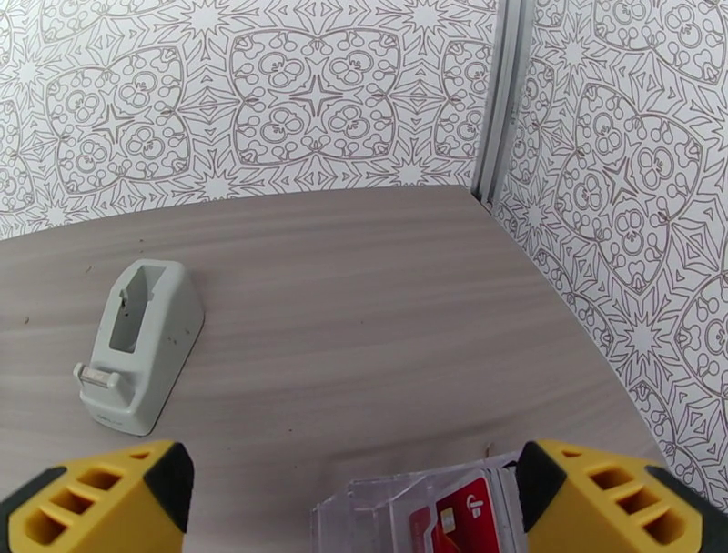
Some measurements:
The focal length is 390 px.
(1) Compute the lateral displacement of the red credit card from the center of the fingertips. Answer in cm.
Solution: 3.5 to the right
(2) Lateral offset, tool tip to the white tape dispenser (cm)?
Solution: 13.6 to the left
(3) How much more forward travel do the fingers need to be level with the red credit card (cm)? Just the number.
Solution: 0.9
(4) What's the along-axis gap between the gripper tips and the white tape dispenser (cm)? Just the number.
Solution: 9.5
